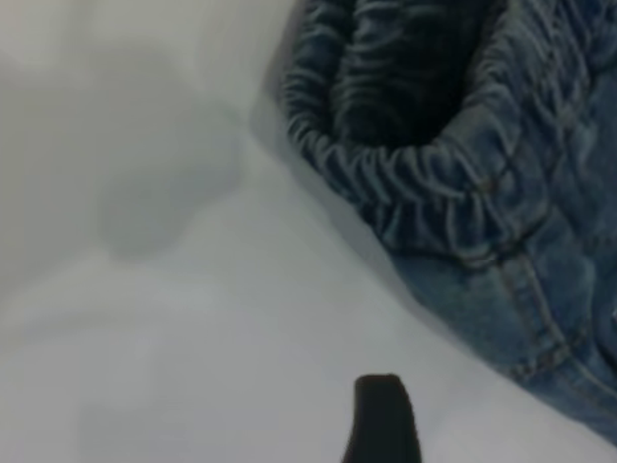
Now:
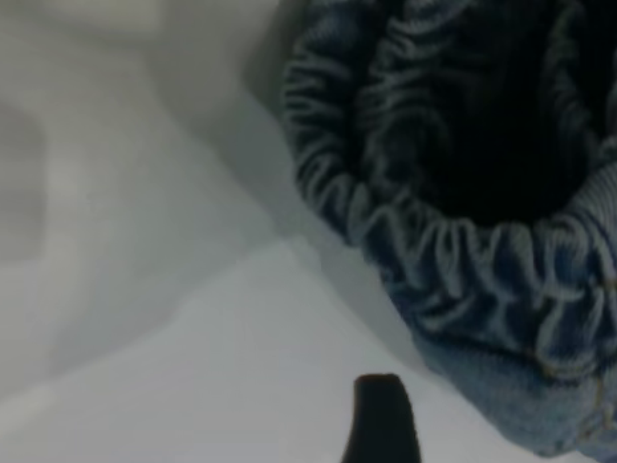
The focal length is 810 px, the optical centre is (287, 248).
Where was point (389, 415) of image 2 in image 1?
on the gripper
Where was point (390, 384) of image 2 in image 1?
on the gripper
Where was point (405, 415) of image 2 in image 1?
on the gripper
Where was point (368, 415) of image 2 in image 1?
on the gripper
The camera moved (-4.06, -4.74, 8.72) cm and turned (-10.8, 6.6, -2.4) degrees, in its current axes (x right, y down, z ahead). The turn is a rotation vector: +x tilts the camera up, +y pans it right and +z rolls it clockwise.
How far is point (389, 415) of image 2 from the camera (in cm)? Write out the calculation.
In image 1: it moves with the camera, so can't triangulate
Estimated depth ~ 11.0 cm
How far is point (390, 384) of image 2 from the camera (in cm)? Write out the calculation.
In image 1: it moves with the camera, so can't triangulate
Estimated depth ~ 12.2 cm
